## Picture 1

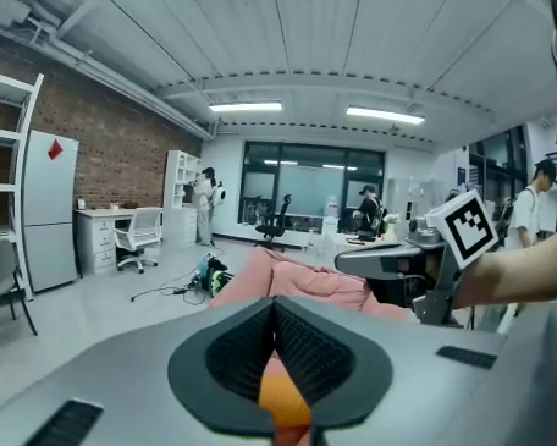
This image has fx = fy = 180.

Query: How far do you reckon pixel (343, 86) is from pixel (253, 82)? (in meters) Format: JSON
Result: {"estimate_m": 1.20}
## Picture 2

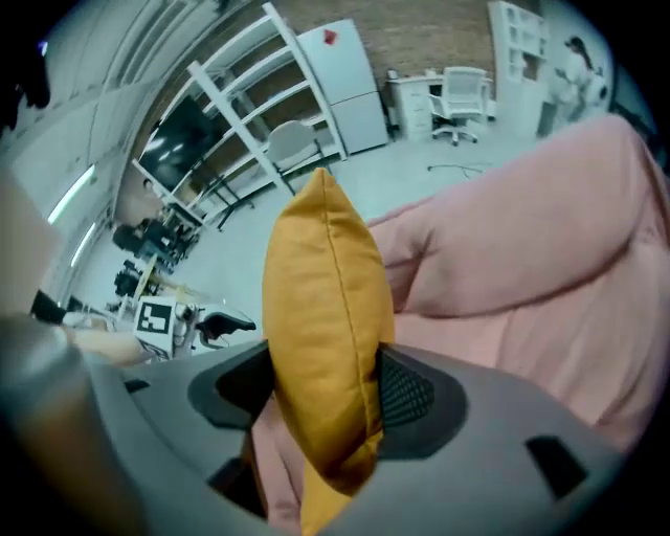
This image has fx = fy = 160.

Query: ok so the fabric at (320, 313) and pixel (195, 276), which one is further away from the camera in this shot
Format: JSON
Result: {"estimate": "pixel (195, 276)"}
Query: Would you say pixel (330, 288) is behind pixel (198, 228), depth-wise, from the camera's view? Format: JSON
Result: {"estimate": false}
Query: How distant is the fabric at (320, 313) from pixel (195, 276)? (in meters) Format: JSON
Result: {"estimate_m": 2.69}
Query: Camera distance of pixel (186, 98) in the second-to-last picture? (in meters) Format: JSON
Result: {"estimate_m": 2.64}
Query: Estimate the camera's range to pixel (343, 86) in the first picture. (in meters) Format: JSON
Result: {"estimate_m": 1.93}
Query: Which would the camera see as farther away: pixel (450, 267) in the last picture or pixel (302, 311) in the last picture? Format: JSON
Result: {"estimate": "pixel (450, 267) in the last picture"}
